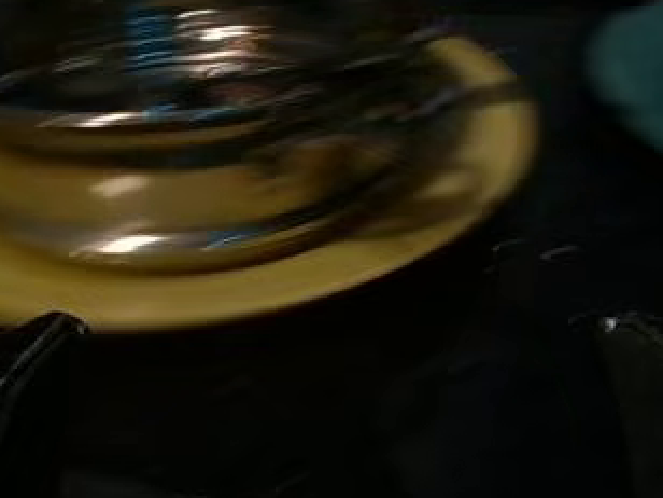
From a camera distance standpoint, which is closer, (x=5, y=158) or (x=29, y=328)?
(x=29, y=328)

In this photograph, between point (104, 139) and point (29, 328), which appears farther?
point (104, 139)

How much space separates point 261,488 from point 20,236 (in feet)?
0.308

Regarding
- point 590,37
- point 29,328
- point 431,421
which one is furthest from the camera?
point 590,37

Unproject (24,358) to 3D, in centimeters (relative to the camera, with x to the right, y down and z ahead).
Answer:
(-3.0, 1.1, 8.4)

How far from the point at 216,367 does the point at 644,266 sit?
116 mm

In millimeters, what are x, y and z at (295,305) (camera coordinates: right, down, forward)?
(-8, 12, 199)

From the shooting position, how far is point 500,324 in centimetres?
21.4

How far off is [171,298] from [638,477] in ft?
0.412

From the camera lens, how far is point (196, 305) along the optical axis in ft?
0.648

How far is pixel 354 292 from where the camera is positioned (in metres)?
0.220

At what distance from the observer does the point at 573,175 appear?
272 millimetres

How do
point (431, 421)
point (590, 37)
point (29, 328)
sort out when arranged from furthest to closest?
point (590, 37)
point (431, 421)
point (29, 328)

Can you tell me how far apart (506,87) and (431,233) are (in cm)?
8.9

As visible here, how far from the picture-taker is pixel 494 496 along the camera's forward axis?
0.173 metres

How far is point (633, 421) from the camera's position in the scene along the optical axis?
10.0 centimetres

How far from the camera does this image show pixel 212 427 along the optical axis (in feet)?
0.615

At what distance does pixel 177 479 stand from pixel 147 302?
4.3 centimetres

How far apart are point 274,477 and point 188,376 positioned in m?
0.035

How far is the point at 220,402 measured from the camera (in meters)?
0.193

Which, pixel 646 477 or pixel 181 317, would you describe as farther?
pixel 181 317

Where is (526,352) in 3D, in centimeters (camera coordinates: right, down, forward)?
(4.5, 2.4, 20.7)

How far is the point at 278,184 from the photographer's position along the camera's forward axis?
0.213 m
